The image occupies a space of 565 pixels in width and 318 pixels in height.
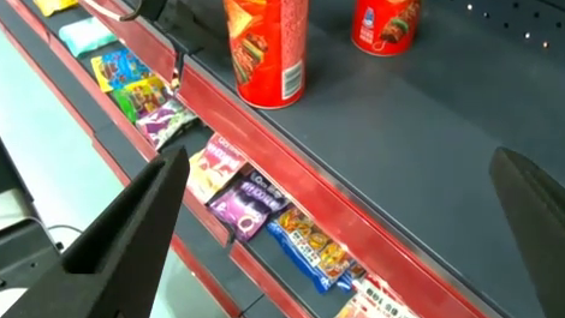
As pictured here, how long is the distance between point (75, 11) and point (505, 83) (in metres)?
1.199

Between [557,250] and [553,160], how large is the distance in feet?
0.987

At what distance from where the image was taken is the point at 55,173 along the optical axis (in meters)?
1.493

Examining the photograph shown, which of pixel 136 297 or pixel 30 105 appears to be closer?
pixel 136 297

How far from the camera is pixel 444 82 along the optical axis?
398 millimetres

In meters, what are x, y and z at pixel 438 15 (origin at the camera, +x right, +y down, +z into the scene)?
(0.187, -0.173, 0.470)

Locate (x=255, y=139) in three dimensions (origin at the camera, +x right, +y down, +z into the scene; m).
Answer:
(-0.024, -0.017, 0.370)

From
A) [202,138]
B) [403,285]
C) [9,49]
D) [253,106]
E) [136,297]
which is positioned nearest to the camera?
[136,297]

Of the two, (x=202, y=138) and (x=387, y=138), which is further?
(x=202, y=138)

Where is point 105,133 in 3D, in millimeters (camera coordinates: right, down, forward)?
(-633, -89, 1473)

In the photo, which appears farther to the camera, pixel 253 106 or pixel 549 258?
pixel 253 106

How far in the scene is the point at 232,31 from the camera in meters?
0.318

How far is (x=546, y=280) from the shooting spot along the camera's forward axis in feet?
0.301

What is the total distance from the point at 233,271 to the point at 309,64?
31.90 inches

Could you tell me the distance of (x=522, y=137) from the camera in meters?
0.349

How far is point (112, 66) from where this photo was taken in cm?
98.9

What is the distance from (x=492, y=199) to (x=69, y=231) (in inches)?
54.45

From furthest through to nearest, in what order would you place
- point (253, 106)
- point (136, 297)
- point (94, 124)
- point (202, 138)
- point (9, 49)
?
point (9, 49) → point (94, 124) → point (202, 138) → point (253, 106) → point (136, 297)

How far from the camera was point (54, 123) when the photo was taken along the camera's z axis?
1.631 meters

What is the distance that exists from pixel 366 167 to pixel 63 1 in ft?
4.049

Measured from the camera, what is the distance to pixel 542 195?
0.314 feet

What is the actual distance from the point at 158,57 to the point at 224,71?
3.91 inches

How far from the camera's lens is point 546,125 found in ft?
1.178
